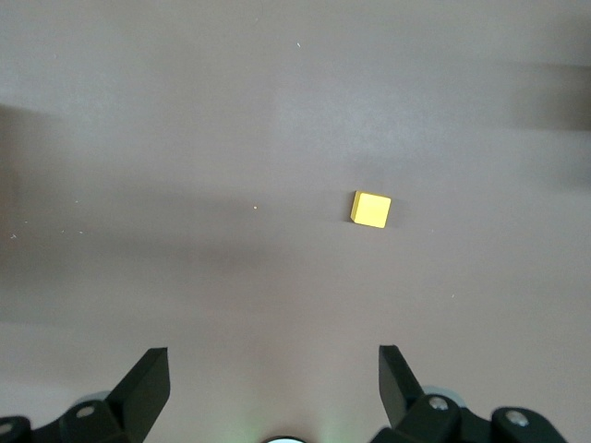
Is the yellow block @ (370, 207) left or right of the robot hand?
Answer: The yellow block @ (370, 207)? right.
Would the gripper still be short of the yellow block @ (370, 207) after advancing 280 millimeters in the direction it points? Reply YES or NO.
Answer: YES.
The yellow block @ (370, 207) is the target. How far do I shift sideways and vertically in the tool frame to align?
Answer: It's 131 millimeters to the right and 37 millimeters up in the gripper's frame.
